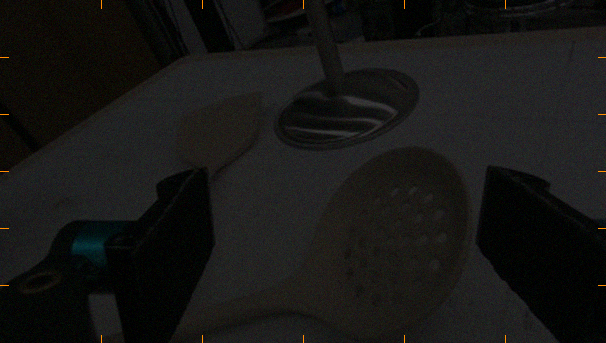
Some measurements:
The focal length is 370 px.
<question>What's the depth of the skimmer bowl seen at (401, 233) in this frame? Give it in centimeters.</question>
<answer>18.5 cm.</answer>
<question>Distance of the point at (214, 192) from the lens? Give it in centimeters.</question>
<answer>32.3 cm from the camera.</answer>
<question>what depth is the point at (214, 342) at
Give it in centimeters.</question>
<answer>21.0 cm from the camera.</answer>
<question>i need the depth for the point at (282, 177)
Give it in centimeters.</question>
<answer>That's 30.9 cm.</answer>
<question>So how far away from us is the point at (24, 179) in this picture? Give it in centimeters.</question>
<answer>Maybe 48.6 cm.</answer>
